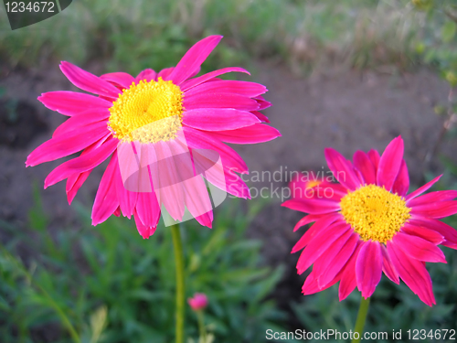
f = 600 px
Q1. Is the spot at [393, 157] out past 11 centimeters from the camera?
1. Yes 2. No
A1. 1. Yes

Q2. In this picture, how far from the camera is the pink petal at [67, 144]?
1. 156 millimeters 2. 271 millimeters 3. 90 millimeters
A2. 1. 156 millimeters

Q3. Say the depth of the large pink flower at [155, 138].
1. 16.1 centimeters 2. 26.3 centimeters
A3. 1. 16.1 centimeters

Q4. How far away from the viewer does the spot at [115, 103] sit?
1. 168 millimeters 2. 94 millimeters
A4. 1. 168 millimeters

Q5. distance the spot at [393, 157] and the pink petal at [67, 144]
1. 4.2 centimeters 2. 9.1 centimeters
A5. 2. 9.1 centimeters

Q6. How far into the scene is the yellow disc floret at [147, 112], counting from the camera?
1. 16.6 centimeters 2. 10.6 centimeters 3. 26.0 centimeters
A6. 1. 16.6 centimeters

